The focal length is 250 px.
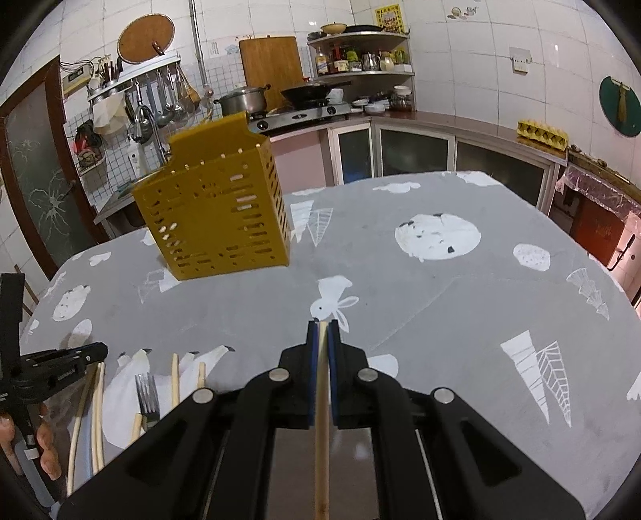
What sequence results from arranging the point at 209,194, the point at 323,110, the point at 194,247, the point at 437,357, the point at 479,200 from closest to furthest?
the point at 437,357 < the point at 209,194 < the point at 194,247 < the point at 479,200 < the point at 323,110

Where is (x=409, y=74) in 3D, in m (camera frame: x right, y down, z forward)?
(0.638, -1.366, 1.319)

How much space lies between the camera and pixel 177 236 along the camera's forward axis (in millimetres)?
240

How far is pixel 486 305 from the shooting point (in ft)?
0.60

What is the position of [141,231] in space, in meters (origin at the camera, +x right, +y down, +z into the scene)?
(-0.369, -0.065, 0.406)

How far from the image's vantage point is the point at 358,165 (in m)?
1.41

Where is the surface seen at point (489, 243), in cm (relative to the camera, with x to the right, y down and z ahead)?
(20.2, -2.3, 24.7)

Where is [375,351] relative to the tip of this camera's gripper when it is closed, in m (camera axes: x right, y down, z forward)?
(0.039, 0.030, 0.045)

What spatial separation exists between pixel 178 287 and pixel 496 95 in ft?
5.92

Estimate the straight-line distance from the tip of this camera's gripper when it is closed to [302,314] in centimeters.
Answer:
8.5

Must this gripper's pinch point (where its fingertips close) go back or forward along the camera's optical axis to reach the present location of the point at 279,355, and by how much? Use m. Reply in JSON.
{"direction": "forward", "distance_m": 0.053}

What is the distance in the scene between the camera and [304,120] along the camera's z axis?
3.684 ft

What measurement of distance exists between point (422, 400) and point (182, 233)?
26.4 cm

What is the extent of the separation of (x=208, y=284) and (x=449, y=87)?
1849 mm

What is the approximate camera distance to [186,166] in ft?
0.85

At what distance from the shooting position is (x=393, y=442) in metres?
0.04

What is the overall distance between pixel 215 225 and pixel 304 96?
51.91 inches

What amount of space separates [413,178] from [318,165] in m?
1.01

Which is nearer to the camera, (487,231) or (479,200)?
(487,231)

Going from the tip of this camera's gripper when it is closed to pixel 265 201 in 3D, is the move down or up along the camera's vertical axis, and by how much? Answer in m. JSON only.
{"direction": "up", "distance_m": 0.095}

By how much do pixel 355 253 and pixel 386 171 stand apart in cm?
136.2

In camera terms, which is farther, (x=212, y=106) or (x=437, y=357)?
(x=212, y=106)

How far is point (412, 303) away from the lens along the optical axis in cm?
20.4

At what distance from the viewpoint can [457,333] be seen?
0.559ft

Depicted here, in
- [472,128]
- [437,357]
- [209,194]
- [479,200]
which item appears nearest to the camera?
[437,357]

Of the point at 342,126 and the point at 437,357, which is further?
the point at 342,126

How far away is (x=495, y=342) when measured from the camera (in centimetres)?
15.4
